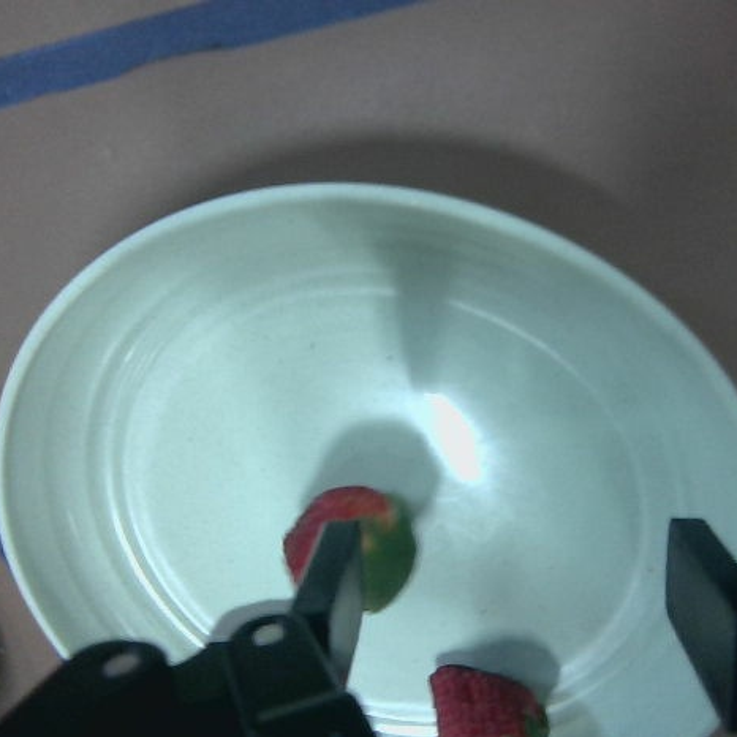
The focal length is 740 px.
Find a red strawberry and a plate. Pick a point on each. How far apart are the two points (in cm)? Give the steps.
Red strawberry: pixel (489, 715), depth ≈ 20.7 cm
Plate: pixel (282, 343), depth ≈ 18.1 cm
Offset in the image plane ≈ 11.5 cm
Depth offset = 20.7 − 18.1 = 2.6 cm
Straight-line distance = √(offset in the image plane² + depth offset²) = √(11.5² + 2.6²) = 11.8 cm
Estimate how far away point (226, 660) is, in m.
0.101
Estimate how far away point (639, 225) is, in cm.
16.3
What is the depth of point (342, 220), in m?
0.154
